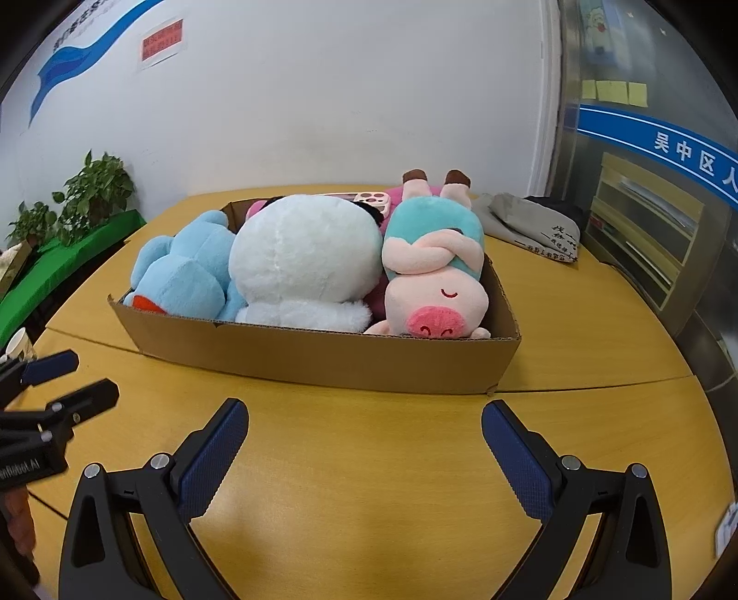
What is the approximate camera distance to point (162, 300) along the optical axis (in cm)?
24.1

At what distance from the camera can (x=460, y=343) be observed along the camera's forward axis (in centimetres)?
21.4

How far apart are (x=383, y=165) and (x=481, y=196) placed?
12.93 inches

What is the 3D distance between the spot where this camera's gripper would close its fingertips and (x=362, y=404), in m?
0.141

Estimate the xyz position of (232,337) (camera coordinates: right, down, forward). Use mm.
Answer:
(-118, 16, 232)

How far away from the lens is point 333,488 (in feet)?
0.655

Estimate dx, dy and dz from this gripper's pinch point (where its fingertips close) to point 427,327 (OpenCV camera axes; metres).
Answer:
(0.046, -0.029, 0.083)

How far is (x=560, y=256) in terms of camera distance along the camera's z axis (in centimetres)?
50.0

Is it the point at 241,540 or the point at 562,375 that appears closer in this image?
the point at 241,540

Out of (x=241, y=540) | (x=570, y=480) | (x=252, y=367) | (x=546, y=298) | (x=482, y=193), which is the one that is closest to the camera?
(x=570, y=480)

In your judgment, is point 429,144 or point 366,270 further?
point 429,144

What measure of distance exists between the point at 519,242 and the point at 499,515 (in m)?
0.549

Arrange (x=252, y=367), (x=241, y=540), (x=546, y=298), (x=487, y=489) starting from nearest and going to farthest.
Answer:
1. (x=241, y=540)
2. (x=487, y=489)
3. (x=252, y=367)
4. (x=546, y=298)

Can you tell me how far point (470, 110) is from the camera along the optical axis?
66.8 centimetres

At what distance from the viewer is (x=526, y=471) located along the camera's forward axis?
0.225 feet

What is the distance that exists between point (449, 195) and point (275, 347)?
217 mm

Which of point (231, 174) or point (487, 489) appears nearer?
point (487, 489)

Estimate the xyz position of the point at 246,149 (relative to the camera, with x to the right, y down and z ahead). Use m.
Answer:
(-0.414, -0.591, 0.795)

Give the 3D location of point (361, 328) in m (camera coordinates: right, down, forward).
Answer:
(-0.004, 0.009, 0.258)

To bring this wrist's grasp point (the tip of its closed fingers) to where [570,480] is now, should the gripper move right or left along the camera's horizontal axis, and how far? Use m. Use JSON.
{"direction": "right", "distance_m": 0.056}

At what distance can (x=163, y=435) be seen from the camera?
215 millimetres

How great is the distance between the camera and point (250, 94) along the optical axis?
0.661 m

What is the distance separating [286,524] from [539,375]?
308 mm

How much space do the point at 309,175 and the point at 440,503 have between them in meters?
0.962

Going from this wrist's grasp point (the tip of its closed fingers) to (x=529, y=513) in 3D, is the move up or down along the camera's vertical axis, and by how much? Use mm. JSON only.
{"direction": "down", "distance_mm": 24}

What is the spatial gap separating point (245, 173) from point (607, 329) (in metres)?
1.122

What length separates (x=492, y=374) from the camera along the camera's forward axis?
0.799 feet
